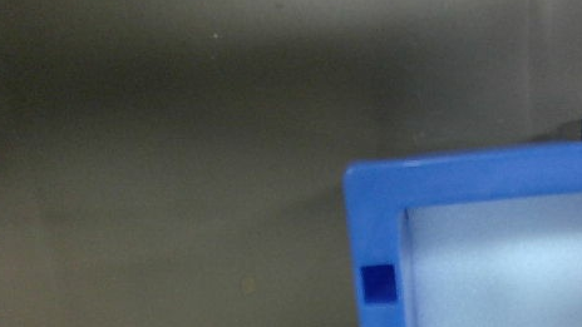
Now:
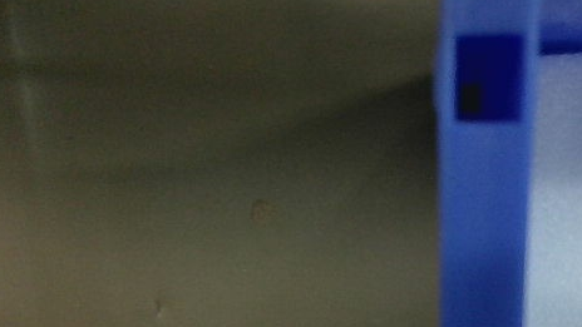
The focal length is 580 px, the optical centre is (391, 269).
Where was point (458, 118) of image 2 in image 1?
[366, 302]
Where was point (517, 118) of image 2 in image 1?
[396, 301]
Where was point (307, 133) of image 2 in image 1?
[276, 224]
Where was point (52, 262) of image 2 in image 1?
out of view
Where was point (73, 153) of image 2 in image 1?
[95, 252]
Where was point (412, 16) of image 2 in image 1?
[346, 135]
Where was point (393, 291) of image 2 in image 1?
out of view
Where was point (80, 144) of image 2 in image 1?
[100, 245]
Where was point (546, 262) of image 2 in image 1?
[459, 307]
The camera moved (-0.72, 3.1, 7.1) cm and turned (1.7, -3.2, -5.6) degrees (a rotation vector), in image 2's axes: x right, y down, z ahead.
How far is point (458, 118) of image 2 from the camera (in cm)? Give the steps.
Match in image 1: (366, 302)
Lens distortion: small
With the camera's turn undone = (366, 302) rotated by (-1.7, 3.2, 5.6) degrees = (394, 318)
Shift in y = 318 − 118 = 200 px
Pixels from centre = 318 − 269 = 49 px
Depth = (focal length × move down − pixels from centre × move ahead) / shift = (580 × 3.1 − 49 × 7.1) / 200 = (1798 − 347.9) / 200 = 1450.1 / 200 = 7.3 cm
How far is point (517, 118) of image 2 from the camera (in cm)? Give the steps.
Match in image 1: (396, 301)
Lens distortion: small
With the camera's turn undone = (396, 301) rotated by (-1.7, 3.2, 5.6) degrees = (424, 320)
Shift in y = 320 − 118 = 202 px
Pixels from centre = 320 − 269 = 51 px
Depth = (focal length × move down − pixels from centre × move ahead) / shift = (580 × 3.1 − 51 × 7.1) / 202 = (1798 − 362.1) / 202 = 1435.9 / 202 = 7.1 cm
